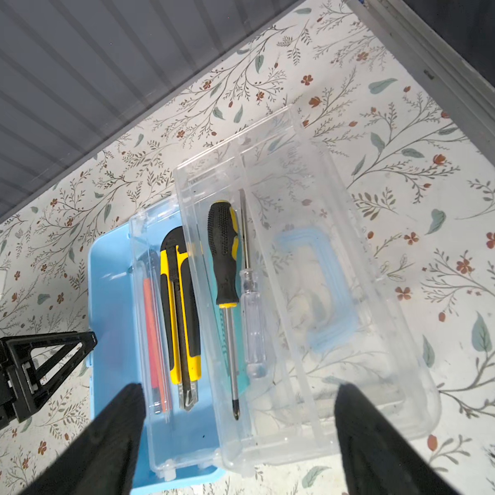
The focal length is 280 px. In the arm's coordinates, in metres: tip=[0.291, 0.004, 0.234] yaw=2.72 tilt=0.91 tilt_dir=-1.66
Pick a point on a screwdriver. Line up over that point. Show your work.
Screwdriver: pixel (225, 275)
Where the gripper would land: (321, 371)
Gap right in the image ≈ -0.065 m
Gap up in the image ≈ 0.078 m
Image right, in the arm's axes = (cos(yaw), sin(yaw)) = (cos(2.72), sin(2.72)) = (-0.912, 0.409)
Image up, in the arm's axes = (-sin(yaw), cos(yaw)) = (-0.409, -0.912)
Move = gap right × image right + gap up × image up = -0.065 × (-0.912, 0.409) + 0.078 × (-0.409, -0.912) = (0.027, -0.098) m
Target = tip + move = (0.291, 0.004) + (0.027, -0.098) = (0.318, -0.094) m
Length of the move = √(0.027² + (-0.098)²) = 0.102 m
Already lined up (within 0.02 m)? 0.102 ≥ 0.02, so no
